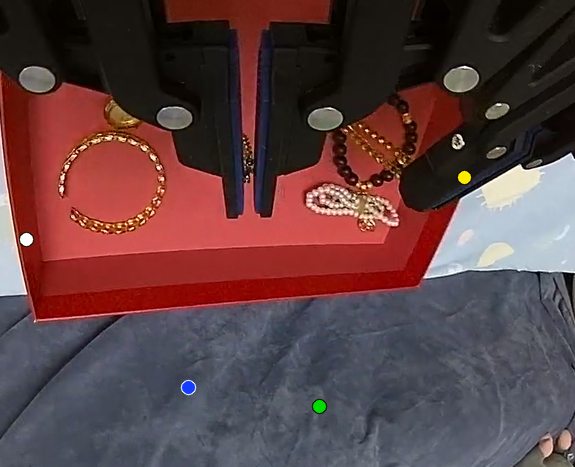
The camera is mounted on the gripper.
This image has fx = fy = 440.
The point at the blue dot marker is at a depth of 628 millimetres.
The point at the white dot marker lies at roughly 186 millimetres from the camera.
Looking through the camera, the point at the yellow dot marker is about 142 millimetres away.
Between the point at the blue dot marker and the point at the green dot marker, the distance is 219 millimetres.
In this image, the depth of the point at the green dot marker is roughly 685 millimetres.
